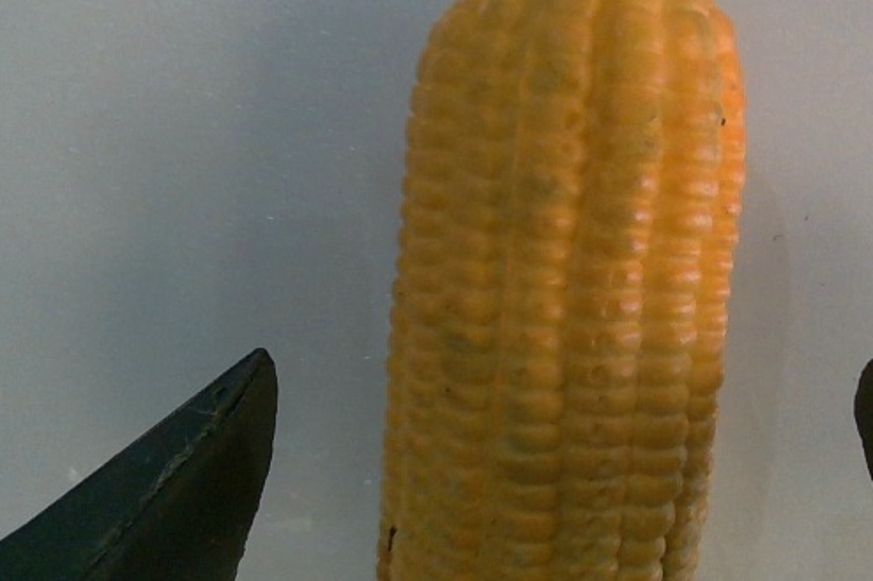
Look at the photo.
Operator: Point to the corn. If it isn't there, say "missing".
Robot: (561, 196)
